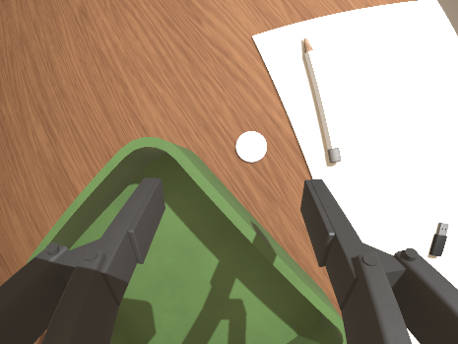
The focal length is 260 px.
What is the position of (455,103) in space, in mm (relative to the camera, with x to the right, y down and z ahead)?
(235, -68, 186)

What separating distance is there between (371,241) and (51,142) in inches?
12.17

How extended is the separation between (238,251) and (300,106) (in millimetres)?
126

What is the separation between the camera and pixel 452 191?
0.614 feet

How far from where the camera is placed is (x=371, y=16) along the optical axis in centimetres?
19.0

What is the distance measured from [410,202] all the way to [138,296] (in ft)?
0.848

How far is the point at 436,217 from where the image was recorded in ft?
0.619

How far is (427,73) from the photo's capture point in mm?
187

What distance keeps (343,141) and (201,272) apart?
15.7cm

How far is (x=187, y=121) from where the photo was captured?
0.201 metres

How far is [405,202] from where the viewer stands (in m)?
0.190

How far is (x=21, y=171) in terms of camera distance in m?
0.211

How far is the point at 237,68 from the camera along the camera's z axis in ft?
0.653

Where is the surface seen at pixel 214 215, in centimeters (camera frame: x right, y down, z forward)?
(-1.2, 3.4, 19.8)

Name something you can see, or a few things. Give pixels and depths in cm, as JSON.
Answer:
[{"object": "USB stick", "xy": [440, 240], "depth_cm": 18.1}, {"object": "pencil", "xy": [322, 103], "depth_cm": 18.5}, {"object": "coin", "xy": [251, 146], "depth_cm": 19.7}, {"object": "bin", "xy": [203, 288], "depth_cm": 19.9}]
